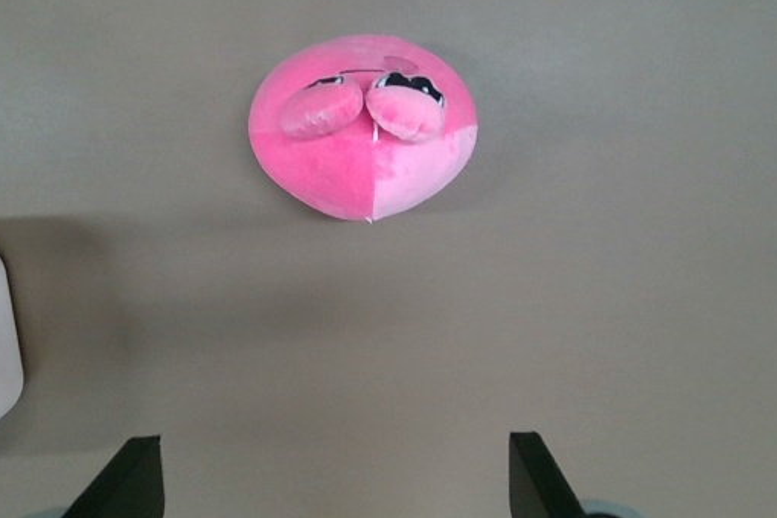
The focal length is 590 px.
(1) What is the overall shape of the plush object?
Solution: It is rounded, like a slightly flattened ball.
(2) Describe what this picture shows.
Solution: A round pink plush toy with a cartoon face lies on a plain grey surface, with two dark gripper fingers at the bottom and part of a white object at the left edge.
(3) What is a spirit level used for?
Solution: A spirit level is used to check whether a surface is perfectly horizontal or vertical.
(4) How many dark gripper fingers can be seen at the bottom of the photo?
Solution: There are two dark gripper fingers.
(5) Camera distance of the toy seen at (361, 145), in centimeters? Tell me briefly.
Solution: Its depth is about 42.9 cm.
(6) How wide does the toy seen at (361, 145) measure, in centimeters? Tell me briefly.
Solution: It measures about 18.2 cm.
